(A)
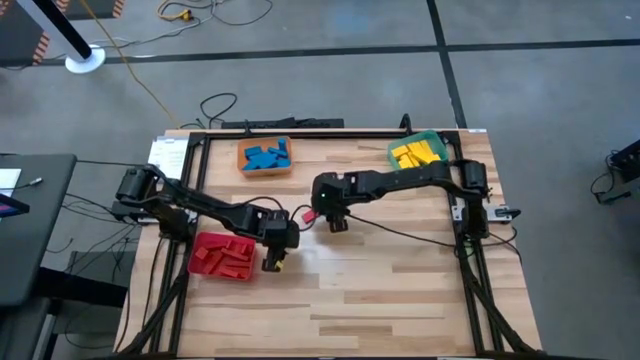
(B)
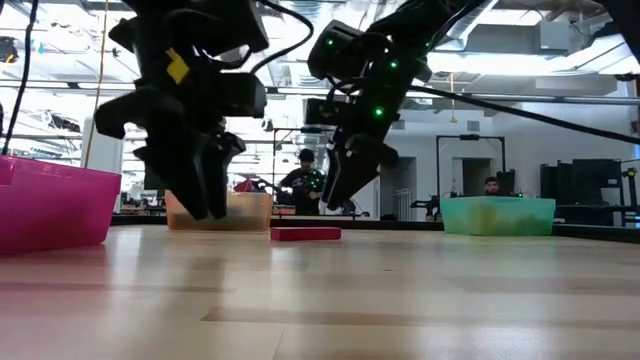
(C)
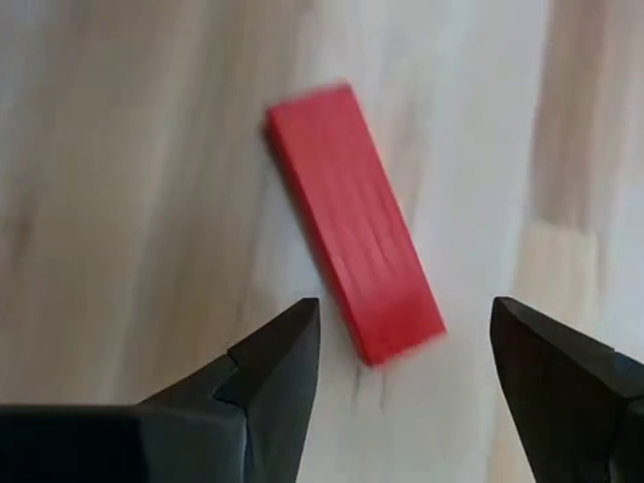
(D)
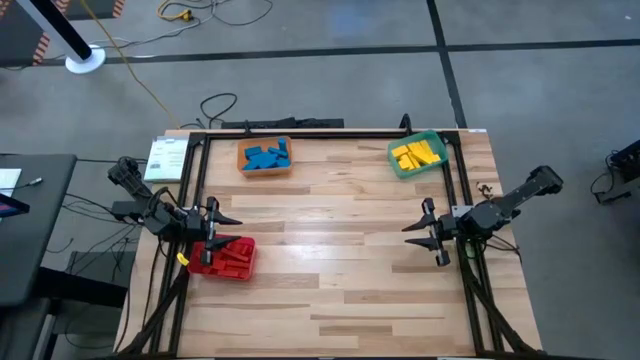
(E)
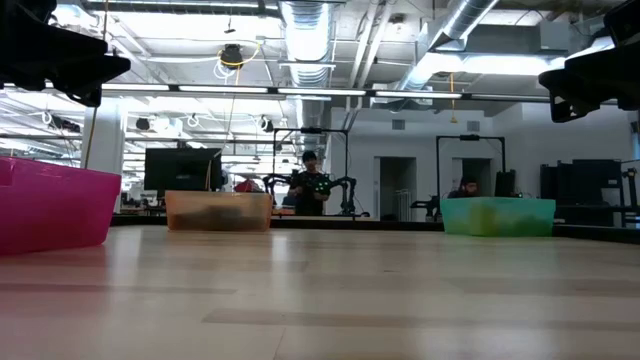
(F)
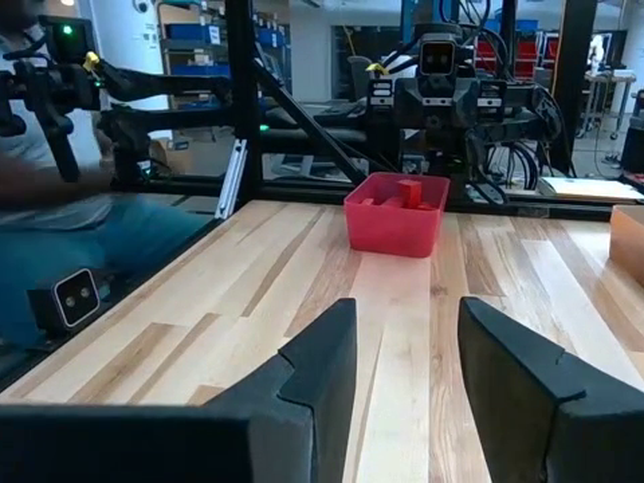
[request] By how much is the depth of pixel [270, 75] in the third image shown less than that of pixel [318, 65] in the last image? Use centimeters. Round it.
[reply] 295 centimetres
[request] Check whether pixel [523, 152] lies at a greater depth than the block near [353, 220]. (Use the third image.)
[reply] yes
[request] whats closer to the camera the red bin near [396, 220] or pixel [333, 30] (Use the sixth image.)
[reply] the red bin near [396, 220]
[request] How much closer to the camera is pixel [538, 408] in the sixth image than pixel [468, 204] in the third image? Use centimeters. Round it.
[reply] 10 centimetres
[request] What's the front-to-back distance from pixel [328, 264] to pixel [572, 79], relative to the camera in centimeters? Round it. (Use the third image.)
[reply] 3 centimetres
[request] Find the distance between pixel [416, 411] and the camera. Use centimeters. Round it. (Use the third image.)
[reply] 15 centimetres
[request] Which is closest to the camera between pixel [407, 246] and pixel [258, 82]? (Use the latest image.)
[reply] pixel [407, 246]
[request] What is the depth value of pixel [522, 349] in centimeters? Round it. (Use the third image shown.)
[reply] 8 centimetres
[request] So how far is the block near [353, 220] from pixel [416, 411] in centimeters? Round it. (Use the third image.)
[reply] 7 centimetres
